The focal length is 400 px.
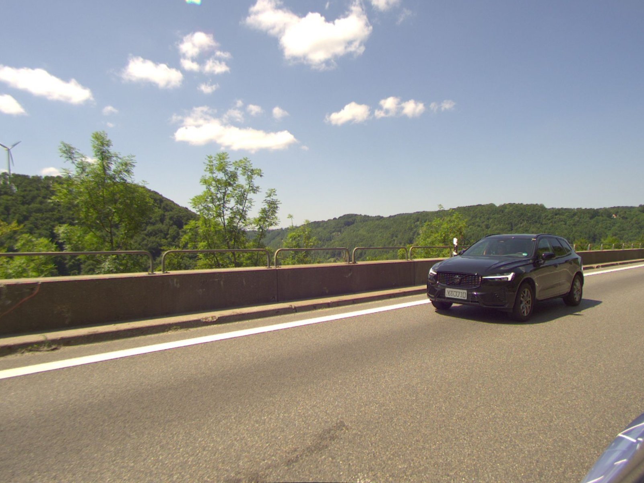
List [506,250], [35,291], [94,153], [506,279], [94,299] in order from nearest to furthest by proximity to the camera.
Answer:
[35,291] → [94,299] → [506,279] → [506,250] → [94,153]

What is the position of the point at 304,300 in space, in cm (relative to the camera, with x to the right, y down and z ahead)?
(-40, 123, 877)

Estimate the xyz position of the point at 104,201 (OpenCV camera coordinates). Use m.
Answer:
(-7.09, -1.27, 12.79)

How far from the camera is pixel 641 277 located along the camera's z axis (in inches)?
619

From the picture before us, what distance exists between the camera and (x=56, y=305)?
588 cm

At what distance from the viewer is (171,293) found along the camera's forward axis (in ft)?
23.1

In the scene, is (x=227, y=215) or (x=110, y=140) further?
(x=227, y=215)

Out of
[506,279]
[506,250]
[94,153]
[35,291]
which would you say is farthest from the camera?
[94,153]

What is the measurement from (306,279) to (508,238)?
4.56m

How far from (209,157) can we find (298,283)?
7.05 metres

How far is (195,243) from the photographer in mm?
15331

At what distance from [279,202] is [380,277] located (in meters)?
6.55

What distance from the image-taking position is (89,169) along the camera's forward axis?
12422 millimetres

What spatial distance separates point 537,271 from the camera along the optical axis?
7733 millimetres

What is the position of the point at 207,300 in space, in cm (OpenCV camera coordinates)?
(-217, 108, 749)

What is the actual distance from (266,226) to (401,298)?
801cm

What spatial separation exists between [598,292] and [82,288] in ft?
41.6

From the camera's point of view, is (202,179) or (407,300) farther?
(202,179)

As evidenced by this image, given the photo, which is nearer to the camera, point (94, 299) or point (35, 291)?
point (35, 291)

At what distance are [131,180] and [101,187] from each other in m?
1.40

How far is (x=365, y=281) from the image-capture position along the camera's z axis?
10.5 metres

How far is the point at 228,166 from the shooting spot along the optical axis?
15.0 meters

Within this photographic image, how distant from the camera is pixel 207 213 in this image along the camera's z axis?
13.8 m
